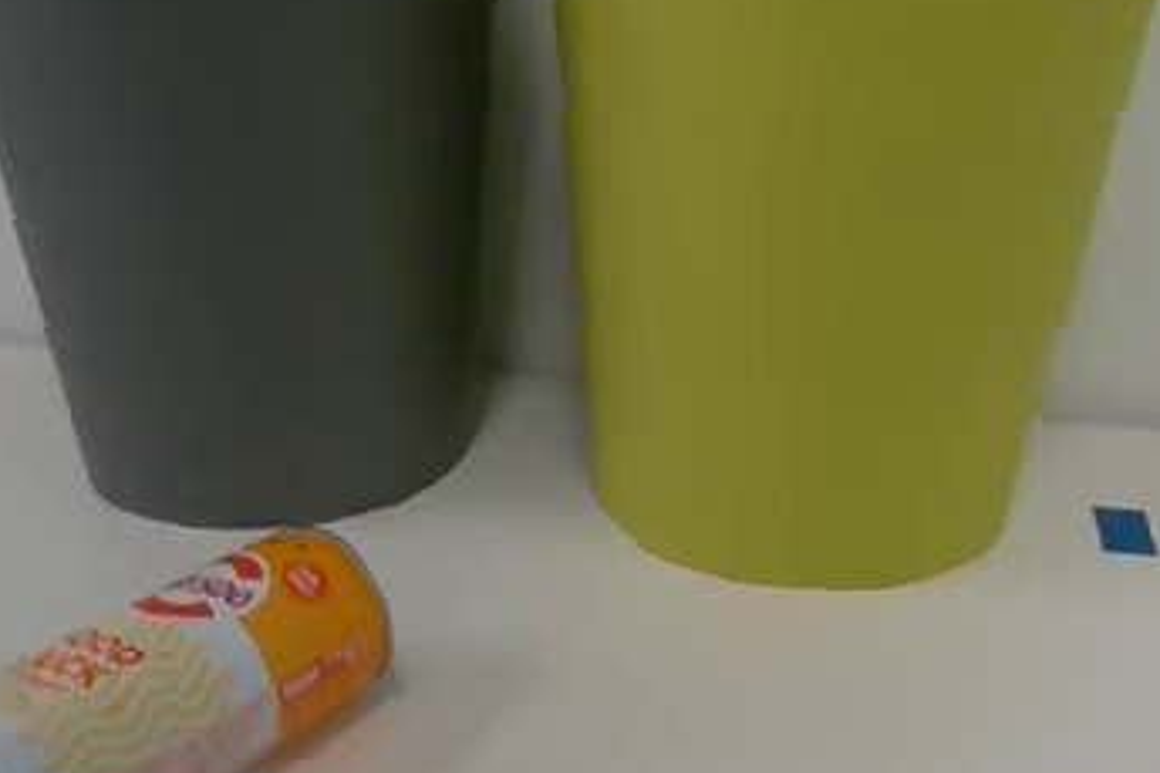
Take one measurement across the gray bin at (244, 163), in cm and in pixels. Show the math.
Physical span ≈ 16.7 cm
Edge pixels: (6, 187), (482, 179)
Span in pixels = √((482 - 6)² + (187 - 179)²) = 476 px
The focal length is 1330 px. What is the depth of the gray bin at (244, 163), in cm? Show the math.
Depth = focal length · physical span / span in pixels = 1330 · 16.7 / 476 = 46.7 cm
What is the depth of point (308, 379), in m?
0.473
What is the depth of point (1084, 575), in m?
0.463
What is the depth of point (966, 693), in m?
0.400
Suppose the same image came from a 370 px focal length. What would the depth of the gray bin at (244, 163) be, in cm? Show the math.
Depth = focal length · physical span / span in pixels = 370 · 16.7 / 476 = 13.0 cm
